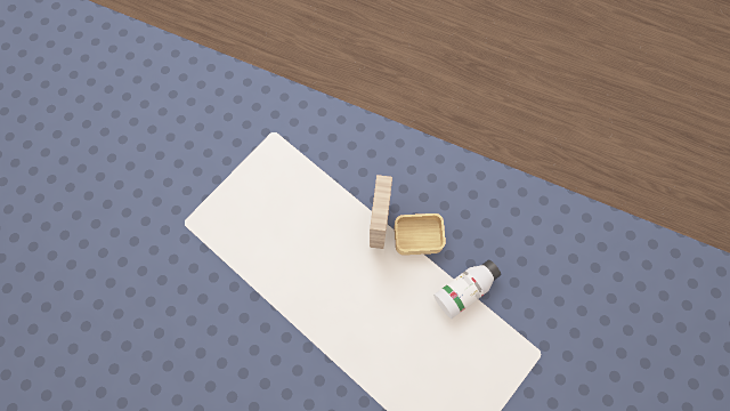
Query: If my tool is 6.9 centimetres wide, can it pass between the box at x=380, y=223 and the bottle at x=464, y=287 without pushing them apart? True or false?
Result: true
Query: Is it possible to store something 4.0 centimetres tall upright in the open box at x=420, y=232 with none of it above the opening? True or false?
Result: false
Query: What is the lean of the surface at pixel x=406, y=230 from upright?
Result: 90°
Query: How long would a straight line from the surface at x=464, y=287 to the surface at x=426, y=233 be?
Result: 11.1 centimetres
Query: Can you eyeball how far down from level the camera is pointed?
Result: 74°
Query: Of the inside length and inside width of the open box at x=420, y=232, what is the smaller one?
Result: 5.1 centimetres
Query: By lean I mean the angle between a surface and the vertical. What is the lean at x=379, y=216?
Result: 90°
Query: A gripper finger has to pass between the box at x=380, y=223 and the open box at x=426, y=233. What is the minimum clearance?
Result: 1.2 centimetres
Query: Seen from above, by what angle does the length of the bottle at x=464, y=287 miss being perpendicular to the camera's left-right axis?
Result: 56°
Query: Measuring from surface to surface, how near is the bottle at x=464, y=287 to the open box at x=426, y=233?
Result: 4.8 centimetres
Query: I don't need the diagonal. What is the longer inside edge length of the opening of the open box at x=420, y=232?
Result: 6.9 centimetres
